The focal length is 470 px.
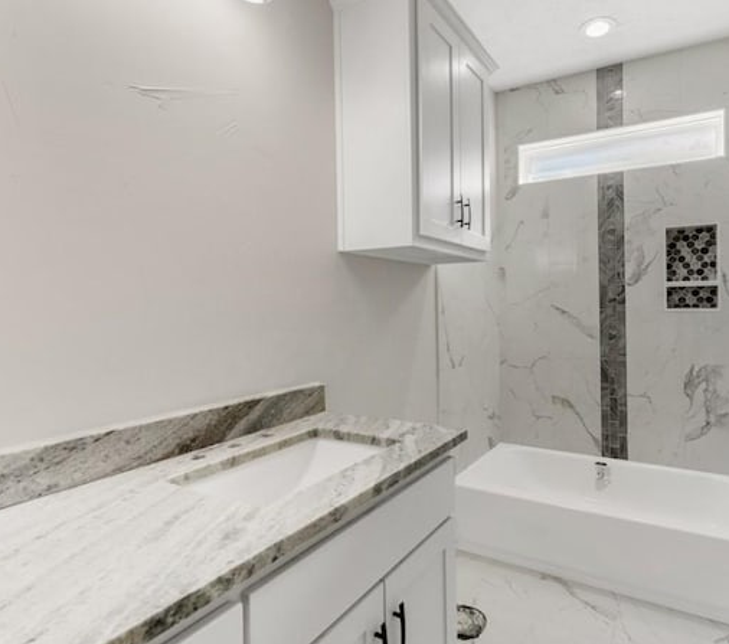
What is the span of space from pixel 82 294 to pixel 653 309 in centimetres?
274

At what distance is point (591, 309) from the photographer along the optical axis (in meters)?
2.79

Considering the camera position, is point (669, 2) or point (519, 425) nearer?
point (669, 2)

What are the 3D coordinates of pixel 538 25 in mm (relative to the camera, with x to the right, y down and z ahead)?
(865, -1467, 2277)

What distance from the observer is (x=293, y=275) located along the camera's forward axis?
5.11 feet

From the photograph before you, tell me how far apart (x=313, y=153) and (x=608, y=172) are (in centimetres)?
199

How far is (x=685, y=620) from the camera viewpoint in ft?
5.97

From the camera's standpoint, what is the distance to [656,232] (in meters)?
2.58

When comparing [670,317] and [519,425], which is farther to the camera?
[519,425]

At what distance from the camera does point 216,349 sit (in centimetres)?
132

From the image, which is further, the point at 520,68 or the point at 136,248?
the point at 520,68

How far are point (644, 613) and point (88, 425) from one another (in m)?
2.19

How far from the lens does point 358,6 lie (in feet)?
5.40

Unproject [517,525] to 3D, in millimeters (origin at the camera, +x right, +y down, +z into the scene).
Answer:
(756, 994, 2233)

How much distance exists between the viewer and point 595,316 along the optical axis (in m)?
2.78

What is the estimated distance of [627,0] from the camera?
6.78 feet

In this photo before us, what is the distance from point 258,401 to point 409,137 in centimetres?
97

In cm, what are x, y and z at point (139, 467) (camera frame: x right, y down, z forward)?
(-51, 33, 111)

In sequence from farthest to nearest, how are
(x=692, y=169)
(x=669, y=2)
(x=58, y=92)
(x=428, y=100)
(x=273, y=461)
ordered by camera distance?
(x=692, y=169) > (x=669, y=2) > (x=428, y=100) > (x=273, y=461) > (x=58, y=92)

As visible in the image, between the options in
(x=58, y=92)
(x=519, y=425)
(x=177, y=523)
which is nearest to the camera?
(x=177, y=523)

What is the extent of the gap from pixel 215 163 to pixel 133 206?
0.27 m

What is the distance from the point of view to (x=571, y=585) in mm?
2081

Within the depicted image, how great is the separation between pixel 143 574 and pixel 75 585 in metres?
0.08
